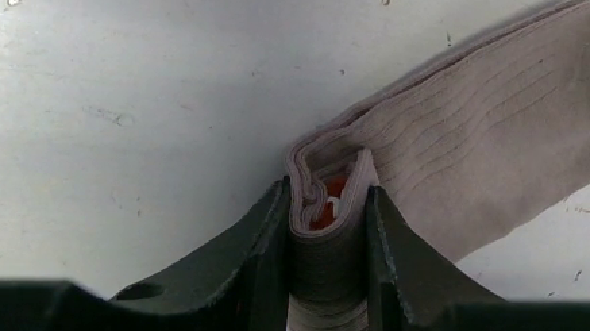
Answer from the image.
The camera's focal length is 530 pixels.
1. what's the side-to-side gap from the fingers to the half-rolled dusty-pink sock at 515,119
Right by 0.061 m.
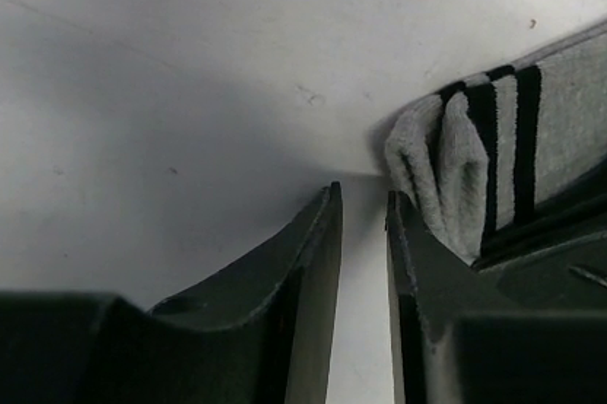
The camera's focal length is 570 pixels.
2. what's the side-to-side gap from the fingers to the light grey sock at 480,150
Right by 0.033 m.
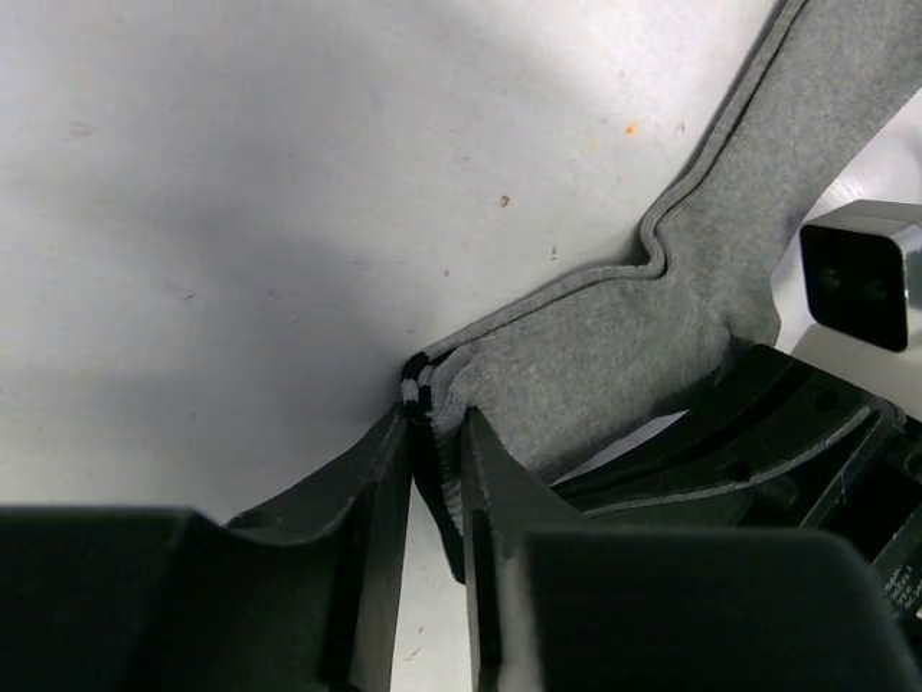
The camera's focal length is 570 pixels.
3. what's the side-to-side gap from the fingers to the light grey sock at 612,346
Right by 0.055 m.
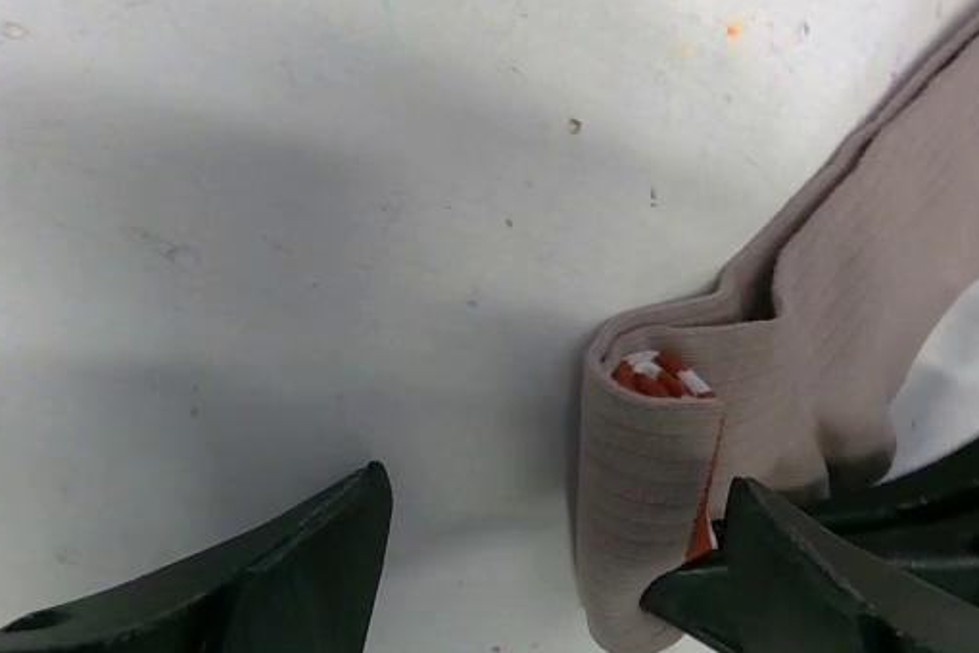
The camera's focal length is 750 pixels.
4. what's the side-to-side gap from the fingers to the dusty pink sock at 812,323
Right by 0.066 m.
